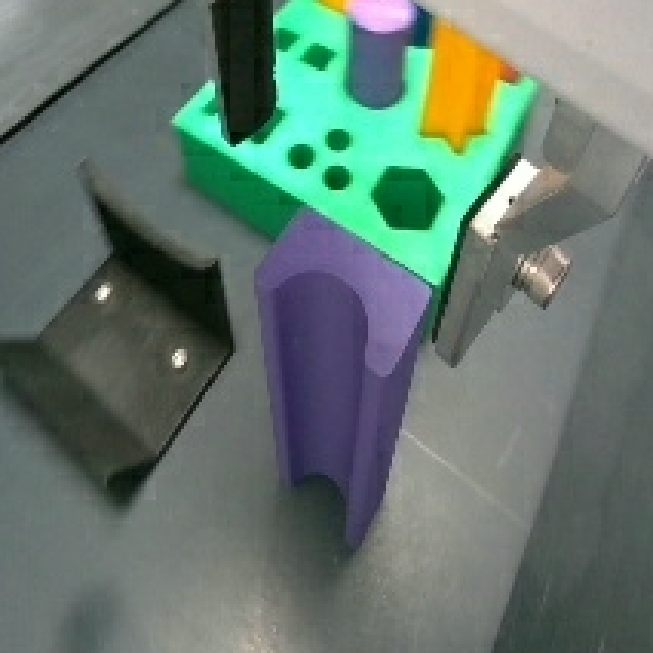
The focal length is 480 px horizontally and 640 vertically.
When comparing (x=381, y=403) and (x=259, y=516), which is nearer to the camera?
(x=381, y=403)

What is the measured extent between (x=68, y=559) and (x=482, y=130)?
35.7 centimetres

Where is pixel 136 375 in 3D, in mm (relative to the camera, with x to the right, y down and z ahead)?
(-128, 25, 320)

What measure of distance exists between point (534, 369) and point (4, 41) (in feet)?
1.654

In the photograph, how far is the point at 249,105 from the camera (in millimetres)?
151

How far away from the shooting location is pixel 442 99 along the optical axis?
1.121 ft

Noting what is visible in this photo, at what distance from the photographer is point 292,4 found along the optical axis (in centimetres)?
44.6

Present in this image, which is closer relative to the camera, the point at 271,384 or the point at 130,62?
the point at 271,384

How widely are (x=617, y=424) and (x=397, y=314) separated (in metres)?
0.192

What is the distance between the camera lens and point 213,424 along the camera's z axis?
31.3 centimetres

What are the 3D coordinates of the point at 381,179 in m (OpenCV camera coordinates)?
(0.041, -0.081, 0.350)

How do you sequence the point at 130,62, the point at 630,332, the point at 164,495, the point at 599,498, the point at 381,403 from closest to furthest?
the point at 381,403 → the point at 599,498 → the point at 164,495 → the point at 630,332 → the point at 130,62

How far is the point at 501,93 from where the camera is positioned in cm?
38.9

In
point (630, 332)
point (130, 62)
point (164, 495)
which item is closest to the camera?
point (164, 495)

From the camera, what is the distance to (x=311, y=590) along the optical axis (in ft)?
0.891

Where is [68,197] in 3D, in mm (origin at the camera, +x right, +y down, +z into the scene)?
(-220, -83, 400)

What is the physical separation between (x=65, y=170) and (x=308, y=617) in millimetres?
347

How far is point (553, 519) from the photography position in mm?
275

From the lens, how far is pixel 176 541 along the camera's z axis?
0.281 metres

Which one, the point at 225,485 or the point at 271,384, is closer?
the point at 271,384

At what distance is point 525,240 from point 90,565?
274mm

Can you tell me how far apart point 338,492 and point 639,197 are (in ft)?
1.042

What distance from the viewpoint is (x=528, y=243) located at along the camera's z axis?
0.338 feet
